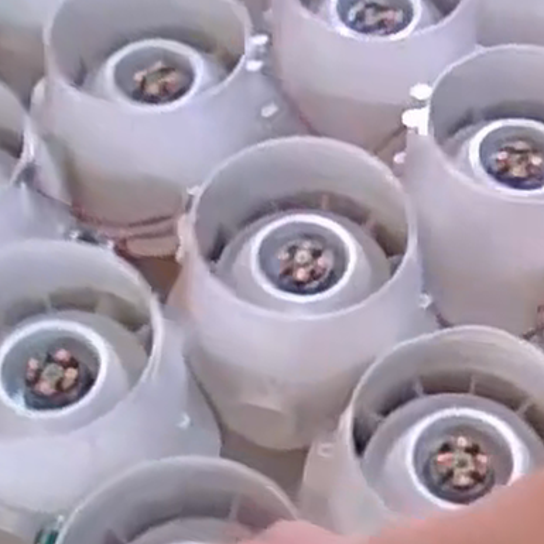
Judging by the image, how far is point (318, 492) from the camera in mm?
552

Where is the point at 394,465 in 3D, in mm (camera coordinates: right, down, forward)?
(59, 93, 518)

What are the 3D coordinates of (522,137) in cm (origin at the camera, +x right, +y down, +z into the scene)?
(14.3, -7.6, 63.0)

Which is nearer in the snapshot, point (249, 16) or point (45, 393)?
point (45, 393)

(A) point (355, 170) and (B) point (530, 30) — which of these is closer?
(A) point (355, 170)

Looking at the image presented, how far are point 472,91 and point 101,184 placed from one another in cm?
22.1

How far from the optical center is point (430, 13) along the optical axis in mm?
677

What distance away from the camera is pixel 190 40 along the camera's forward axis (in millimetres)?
708

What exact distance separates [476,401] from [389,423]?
0.047 m

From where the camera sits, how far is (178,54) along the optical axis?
2.204 feet

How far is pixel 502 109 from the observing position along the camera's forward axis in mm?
659

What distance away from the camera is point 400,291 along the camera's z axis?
569 millimetres

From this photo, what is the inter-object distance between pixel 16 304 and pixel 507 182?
0.896ft

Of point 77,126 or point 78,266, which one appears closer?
point 78,266

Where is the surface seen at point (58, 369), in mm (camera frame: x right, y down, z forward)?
(-104, 48, 548)

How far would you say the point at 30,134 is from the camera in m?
0.630

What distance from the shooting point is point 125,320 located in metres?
0.604

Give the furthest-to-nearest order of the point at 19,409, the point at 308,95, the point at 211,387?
the point at 308,95 > the point at 211,387 > the point at 19,409

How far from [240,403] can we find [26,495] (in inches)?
4.73

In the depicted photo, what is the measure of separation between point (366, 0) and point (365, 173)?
152mm

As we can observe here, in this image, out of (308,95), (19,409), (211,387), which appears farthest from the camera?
(308,95)

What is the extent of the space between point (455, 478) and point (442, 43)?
258mm

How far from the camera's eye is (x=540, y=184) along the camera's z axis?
1.999 feet
